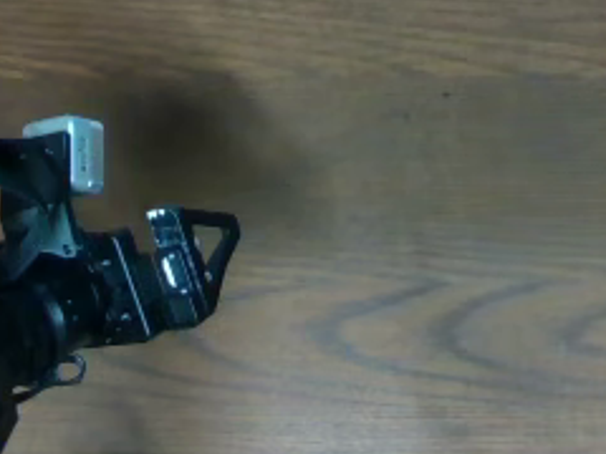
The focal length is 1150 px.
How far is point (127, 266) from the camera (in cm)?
61.9
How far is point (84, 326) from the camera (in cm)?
62.2
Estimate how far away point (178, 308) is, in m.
0.637
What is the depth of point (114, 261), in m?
0.620
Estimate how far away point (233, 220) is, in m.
0.695
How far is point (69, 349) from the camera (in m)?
0.619
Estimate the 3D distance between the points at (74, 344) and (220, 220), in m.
0.112
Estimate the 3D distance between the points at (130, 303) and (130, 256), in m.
0.026
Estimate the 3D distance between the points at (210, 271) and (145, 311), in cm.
5.4
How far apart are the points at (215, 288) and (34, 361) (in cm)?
10.9
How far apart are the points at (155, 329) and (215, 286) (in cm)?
4.4
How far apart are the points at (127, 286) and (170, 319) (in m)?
0.035
